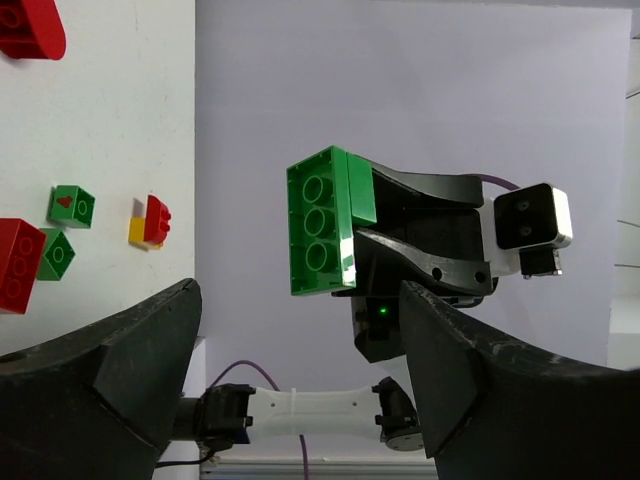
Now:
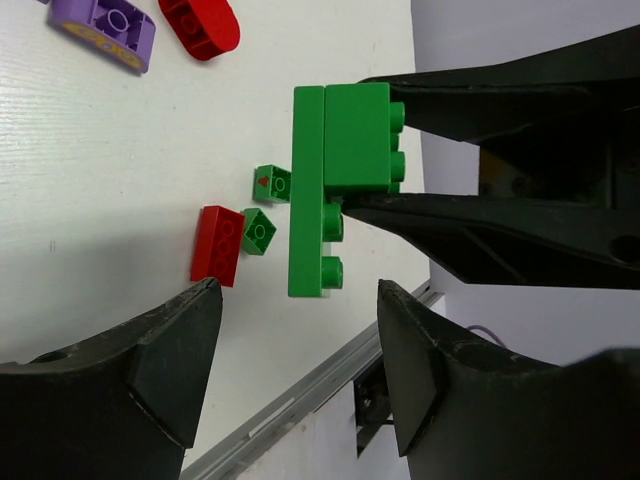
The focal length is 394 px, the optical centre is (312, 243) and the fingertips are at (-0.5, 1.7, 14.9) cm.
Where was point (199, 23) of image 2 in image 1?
[26, 20]
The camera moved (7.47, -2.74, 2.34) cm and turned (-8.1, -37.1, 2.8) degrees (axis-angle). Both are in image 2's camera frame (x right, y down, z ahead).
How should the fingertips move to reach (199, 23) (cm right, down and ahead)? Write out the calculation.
Match in image 1: (26, 20)
Lens distortion: small
Without the rotation = (26, 20) rotated by (8.1, 37.1, -2.8) degrees = (301, 4)
Shift in x = 301 - 199 = 102 px
Pixels from centre = 301 - 312 = -11 px
Depth = (focal length * move right - pixels from centre * move ahead) / shift = (394 * 7.47 - (-11) * 2.34) / 102 = (2943.18 - (-25.74)) / 102 = 2968.92 / 102 = 29.1 cm
Right of the camera: about -8.5 cm
Down from the camera: about -16.5 cm
Offset = (right, down, depth) - fingertips = (-8.5, -16.5, 29.1) - (-0.5, 1.7, 14.9) = (-8.0, -18.2, 14.2) cm
If I closed now, would that point be between the fingertips? no
